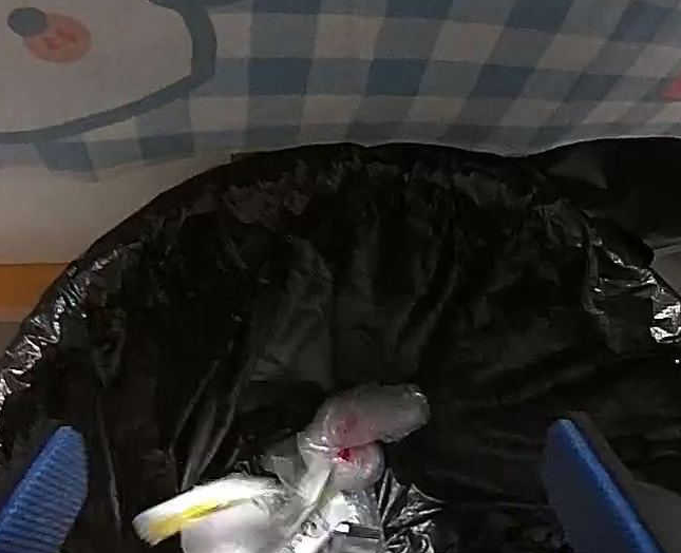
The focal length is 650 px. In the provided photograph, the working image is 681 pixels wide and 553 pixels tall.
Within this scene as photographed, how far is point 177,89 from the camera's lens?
155 mm

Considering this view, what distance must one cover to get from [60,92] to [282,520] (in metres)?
0.291

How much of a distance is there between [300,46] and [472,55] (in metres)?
0.044

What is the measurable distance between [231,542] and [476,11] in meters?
0.308

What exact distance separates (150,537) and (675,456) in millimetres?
233

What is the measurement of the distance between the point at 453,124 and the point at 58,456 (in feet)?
0.460

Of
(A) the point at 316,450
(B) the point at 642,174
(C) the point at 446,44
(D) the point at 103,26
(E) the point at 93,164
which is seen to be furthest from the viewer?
(A) the point at 316,450

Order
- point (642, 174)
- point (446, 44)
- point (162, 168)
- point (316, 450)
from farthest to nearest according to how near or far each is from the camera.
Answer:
point (316, 450), point (642, 174), point (162, 168), point (446, 44)

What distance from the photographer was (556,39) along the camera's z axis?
151 millimetres

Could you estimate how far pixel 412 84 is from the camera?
0.539ft

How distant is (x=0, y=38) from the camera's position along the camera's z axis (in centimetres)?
12.8

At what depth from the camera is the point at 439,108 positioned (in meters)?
0.176

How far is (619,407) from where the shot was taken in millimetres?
247

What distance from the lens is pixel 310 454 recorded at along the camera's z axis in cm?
38.6

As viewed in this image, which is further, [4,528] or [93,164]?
[93,164]

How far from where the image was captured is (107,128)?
6.49 inches

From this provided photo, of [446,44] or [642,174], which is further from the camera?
[642,174]

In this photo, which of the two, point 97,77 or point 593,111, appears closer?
point 97,77

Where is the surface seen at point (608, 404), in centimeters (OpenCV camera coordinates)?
(11.2, 5.4, 25.1)

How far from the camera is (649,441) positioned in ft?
0.770

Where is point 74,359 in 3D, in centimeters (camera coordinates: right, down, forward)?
(-8.8, 2.8, 20.3)

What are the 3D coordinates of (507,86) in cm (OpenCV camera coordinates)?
(4.6, -5.2, 16.8)

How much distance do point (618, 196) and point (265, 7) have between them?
23.7 centimetres
